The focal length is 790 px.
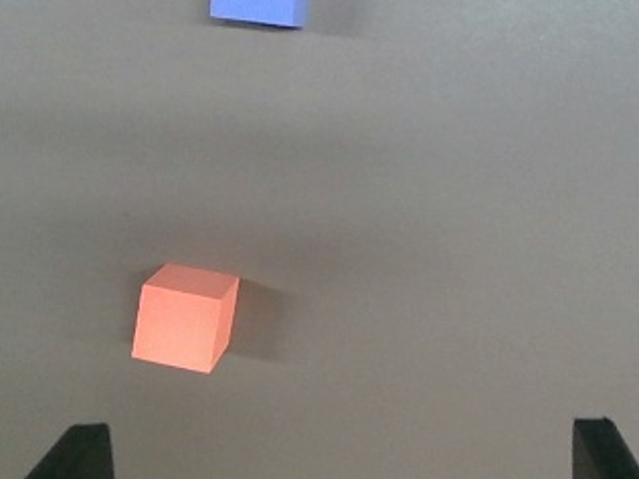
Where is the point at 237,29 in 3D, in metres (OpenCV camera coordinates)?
(-0.064, -0.166, 0.611)

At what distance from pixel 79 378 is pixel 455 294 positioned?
1.088ft

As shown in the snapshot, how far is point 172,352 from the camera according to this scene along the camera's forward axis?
0.62 metres

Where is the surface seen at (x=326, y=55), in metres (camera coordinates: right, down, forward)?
(0.006, -0.145, 0.607)

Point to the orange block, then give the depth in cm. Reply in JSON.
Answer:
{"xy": [187, 318], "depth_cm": 61.7}

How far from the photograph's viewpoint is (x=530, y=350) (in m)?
0.65

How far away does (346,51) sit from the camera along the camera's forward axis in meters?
0.60

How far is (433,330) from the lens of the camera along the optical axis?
655mm

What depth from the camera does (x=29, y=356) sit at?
0.71 metres

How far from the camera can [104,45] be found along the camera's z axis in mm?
630

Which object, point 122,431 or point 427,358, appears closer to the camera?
point 427,358

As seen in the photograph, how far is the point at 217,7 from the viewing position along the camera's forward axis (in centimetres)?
55.3

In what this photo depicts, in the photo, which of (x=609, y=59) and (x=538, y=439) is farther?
(x=538, y=439)

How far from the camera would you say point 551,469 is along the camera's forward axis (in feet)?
2.21

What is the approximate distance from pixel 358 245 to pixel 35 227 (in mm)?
271

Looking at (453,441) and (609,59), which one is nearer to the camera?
(609,59)

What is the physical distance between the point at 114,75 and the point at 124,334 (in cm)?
21.9

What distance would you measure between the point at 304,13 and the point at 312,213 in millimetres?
160
